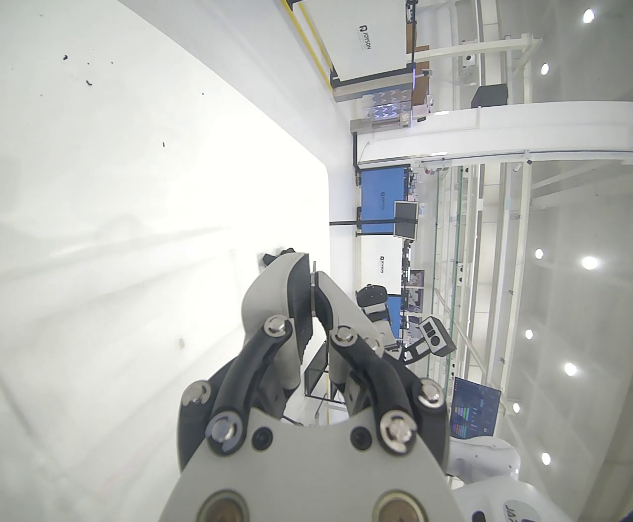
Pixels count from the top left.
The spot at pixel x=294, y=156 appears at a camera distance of 55cm.
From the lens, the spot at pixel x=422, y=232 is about 644cm away.
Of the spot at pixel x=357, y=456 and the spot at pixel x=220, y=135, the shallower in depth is the spot at pixel x=357, y=456.
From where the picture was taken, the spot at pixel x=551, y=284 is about 458cm away.
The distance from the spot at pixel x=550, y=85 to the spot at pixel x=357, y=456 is 650cm.
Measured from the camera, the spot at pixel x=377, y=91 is 312cm away.
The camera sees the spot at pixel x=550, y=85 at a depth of 369cm.
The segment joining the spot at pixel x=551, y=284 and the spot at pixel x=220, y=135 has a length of 662cm.
